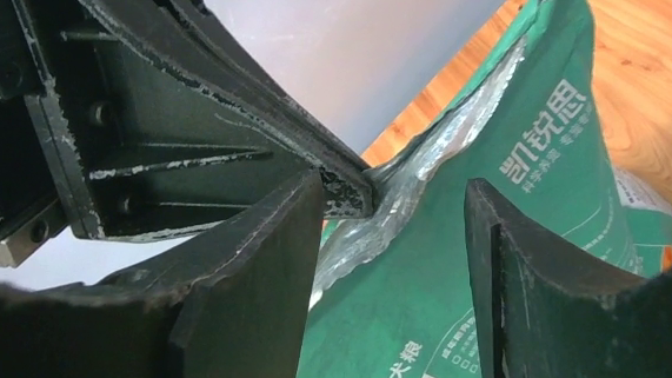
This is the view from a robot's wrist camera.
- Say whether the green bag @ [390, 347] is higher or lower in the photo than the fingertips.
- Lower.
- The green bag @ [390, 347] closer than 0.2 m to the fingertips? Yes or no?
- Yes.
